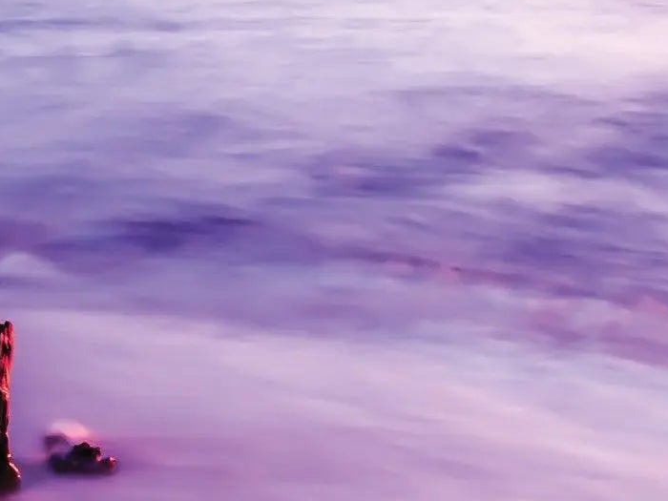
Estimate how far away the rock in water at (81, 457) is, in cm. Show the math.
Endpoints: (45, 456), (117, 463)
True size ≈ 27.5 cm
Size in pixels = √((117 - 45)² + (463 - 456)²) = 72 px
Focal length ≈ 1530 px
Depth = focal length × true size / size in pixels = 1530 × 27.5 / 72 = 584.4 cm
